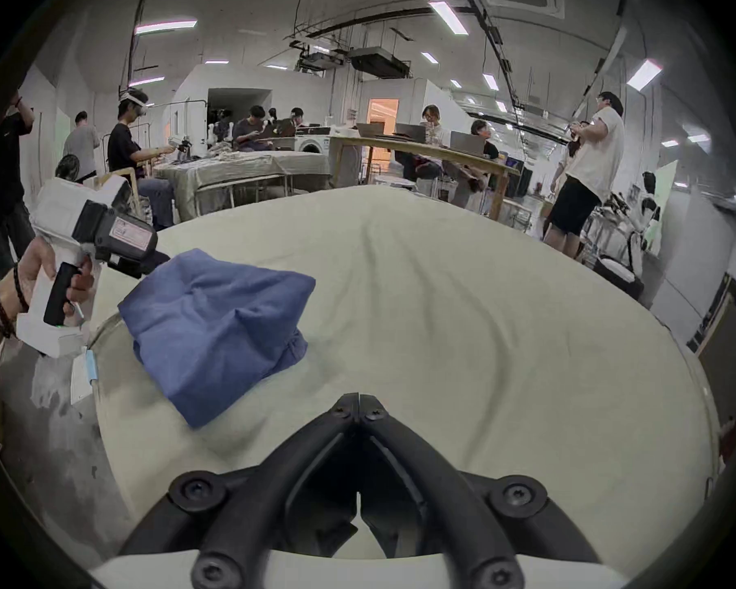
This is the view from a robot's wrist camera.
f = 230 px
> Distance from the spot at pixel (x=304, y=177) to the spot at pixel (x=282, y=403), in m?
2.02 m.
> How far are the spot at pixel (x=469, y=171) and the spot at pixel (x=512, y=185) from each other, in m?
5.77 m.
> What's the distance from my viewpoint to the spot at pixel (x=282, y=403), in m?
0.18 m.
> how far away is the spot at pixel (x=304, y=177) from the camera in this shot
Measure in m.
1.80 m.
